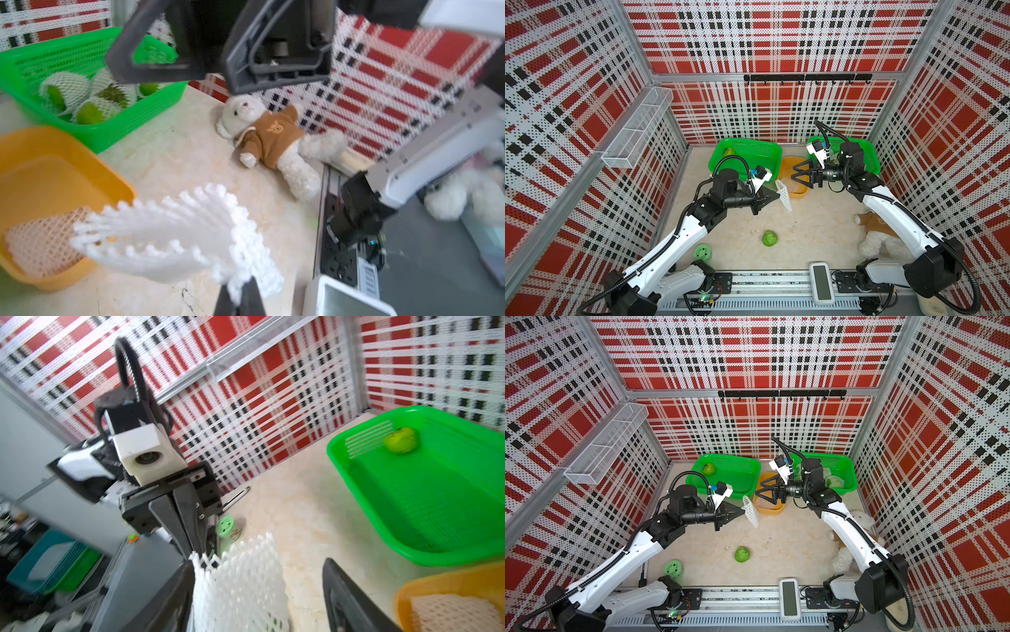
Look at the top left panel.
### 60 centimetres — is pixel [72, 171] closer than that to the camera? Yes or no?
yes

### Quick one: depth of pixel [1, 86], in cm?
36.9 centimetres

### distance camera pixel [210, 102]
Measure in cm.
70.4 centimetres

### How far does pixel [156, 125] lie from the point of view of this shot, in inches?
22.3 inches

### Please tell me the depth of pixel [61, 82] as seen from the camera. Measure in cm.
43.8 centimetres

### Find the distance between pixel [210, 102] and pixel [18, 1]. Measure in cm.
46.4 centimetres

